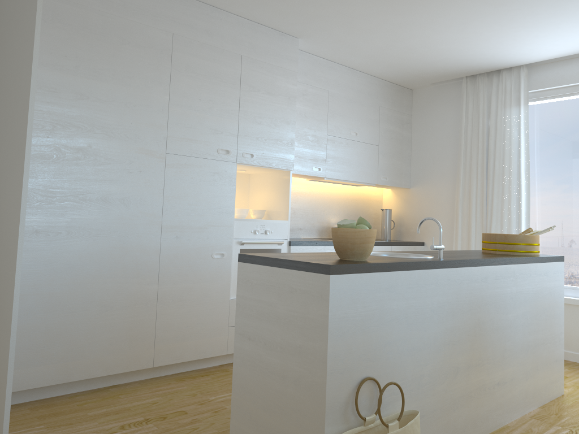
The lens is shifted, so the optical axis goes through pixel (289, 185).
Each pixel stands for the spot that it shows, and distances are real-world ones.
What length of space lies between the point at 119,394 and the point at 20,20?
2219 mm

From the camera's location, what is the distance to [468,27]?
3970 mm

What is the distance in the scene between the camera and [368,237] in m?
2.20

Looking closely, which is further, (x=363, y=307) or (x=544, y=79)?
(x=544, y=79)

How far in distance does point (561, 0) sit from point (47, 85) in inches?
134

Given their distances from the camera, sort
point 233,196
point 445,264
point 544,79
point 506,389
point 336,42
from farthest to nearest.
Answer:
point 544,79, point 336,42, point 233,196, point 506,389, point 445,264

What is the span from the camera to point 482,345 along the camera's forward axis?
2713mm

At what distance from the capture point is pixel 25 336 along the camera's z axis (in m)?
2.84

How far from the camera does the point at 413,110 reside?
19.0 ft

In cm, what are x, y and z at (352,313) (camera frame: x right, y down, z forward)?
(25, 51, 201)

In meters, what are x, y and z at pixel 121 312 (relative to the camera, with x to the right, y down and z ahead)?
(-1.08, 0.82, 3.22)

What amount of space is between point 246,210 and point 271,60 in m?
1.27

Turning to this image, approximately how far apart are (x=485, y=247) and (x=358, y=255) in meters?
1.74

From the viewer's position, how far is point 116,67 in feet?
10.6

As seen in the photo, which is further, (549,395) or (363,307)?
(549,395)

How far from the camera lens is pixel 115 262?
126 inches

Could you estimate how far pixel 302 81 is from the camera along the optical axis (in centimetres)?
464

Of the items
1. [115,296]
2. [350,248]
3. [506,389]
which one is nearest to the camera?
[350,248]

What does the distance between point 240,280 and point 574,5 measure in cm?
303

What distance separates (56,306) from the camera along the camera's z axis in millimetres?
2957

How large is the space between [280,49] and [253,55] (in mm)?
299

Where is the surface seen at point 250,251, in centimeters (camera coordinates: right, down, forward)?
(-31, 52, 395)
